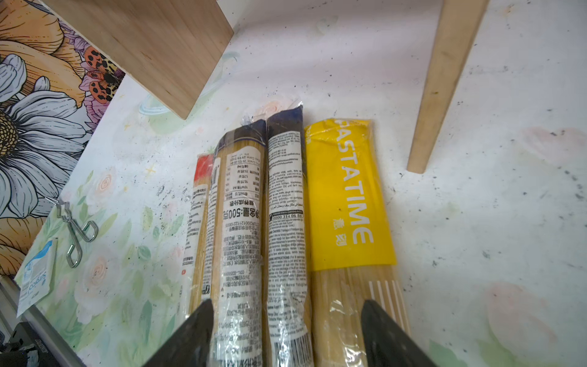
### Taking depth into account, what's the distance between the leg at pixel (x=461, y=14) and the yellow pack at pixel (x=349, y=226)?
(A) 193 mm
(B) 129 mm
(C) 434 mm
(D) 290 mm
(B) 129 mm

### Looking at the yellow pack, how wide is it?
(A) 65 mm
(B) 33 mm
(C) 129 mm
(A) 65 mm

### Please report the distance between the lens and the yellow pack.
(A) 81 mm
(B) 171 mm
(B) 171 mm

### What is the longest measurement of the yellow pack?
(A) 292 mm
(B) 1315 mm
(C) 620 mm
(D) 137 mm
(D) 137 mm

